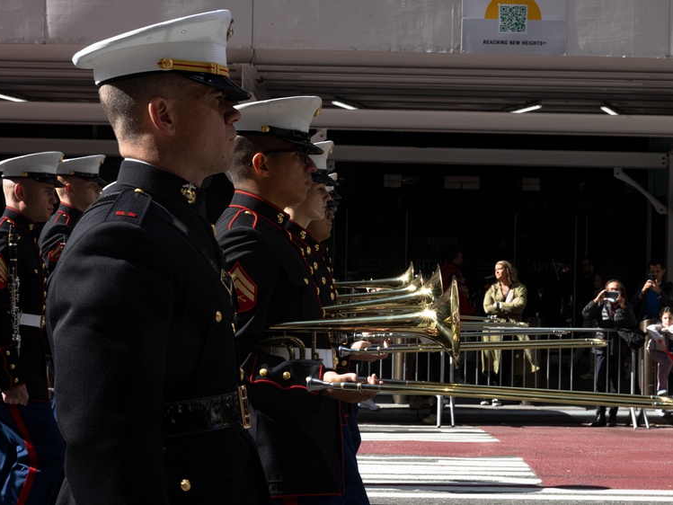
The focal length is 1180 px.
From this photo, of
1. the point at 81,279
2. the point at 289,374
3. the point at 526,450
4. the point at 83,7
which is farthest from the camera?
the point at 83,7

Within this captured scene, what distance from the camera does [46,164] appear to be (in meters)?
6.93

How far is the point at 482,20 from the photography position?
549 inches

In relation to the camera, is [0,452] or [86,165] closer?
[0,452]

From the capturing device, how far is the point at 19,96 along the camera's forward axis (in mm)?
16865

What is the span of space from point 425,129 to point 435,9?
5.34 ft

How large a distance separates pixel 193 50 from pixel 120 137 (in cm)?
27

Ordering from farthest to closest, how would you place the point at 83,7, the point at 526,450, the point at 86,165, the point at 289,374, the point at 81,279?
the point at 83,7, the point at 526,450, the point at 86,165, the point at 289,374, the point at 81,279

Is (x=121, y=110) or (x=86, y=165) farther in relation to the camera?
(x=86, y=165)

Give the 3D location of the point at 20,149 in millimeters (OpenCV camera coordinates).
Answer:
(-4900, -1595, 18360)

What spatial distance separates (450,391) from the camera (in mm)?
3181

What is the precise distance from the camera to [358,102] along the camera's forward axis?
56.3ft

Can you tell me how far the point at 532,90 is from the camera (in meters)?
15.9

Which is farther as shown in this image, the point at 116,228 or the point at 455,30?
the point at 455,30

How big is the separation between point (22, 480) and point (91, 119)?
921 centimetres

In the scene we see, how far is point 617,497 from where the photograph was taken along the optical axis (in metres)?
8.02

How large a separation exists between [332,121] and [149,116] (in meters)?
12.1

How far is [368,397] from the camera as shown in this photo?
11.3ft

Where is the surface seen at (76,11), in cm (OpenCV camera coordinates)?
(-307, -286, 1401)

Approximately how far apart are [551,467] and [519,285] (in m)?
4.55

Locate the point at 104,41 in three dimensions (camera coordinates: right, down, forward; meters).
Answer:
(-0.56, -0.51, 2.85)

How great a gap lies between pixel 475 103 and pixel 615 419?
5471mm

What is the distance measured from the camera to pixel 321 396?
11.8 ft
